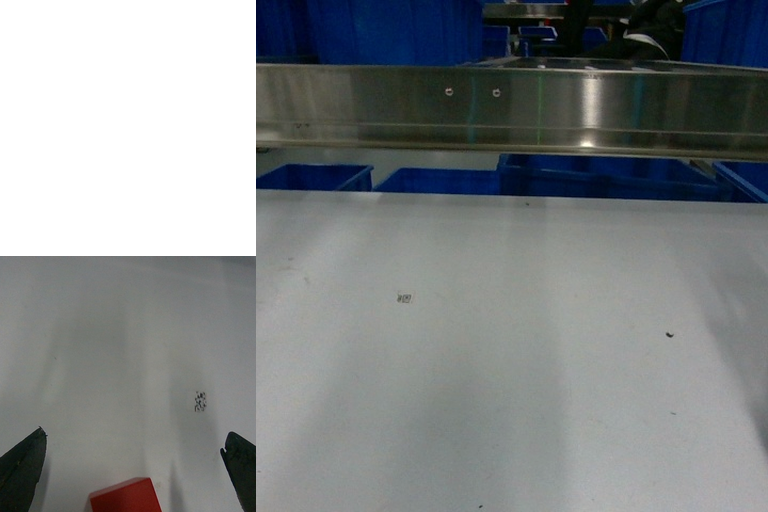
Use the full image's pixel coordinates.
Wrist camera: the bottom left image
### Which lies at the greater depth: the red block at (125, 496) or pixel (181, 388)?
Pixel (181, 388).

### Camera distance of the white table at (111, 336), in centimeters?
19.5cm.

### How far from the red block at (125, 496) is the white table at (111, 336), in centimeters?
13.2cm.

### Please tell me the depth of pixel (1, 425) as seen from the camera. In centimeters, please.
14.3cm.

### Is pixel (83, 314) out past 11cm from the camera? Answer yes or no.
Yes.

